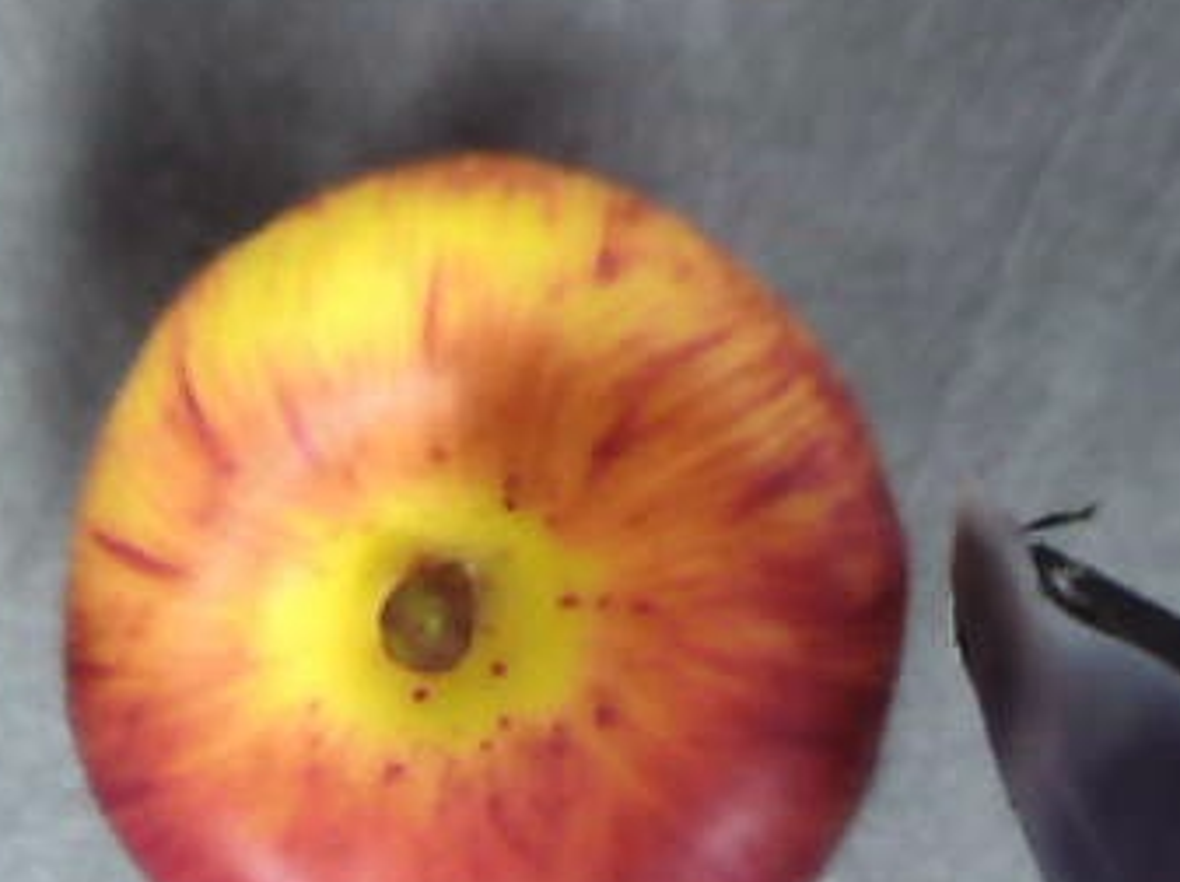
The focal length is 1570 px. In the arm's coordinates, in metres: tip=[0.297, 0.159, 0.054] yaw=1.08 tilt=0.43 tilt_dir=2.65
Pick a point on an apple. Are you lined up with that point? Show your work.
Apple: at (488, 589)
Spot straight below the gripper: (422, 555)
Gap right in the image ≈ 0.005 m
Gap up in the image ≈ -0.001 m
Image right, in the arm's axes = (cos(yaw), sin(yaw)) = (cos(1.08), sin(1.08)) = (0.471, 0.882)
Image up, in the arm's axes = (-sin(yaw), cos(yaw)) = (-0.882, 0.471)
Move = gap right × image right + gap up × image up = 0.005 × (0.471, 0.882) + (-0.001) × (-0.882, 0.471) = (0.003, 0.004) m
New position = tip + move = (0.297, 0.159) + (0.003, 0.004) = (0.300, 0.163) m
Distance to move = √(0.003² + 0.004²) = 0.005 m
Lined up (within 0.02 m)? 0.005 < 0.02, so yes
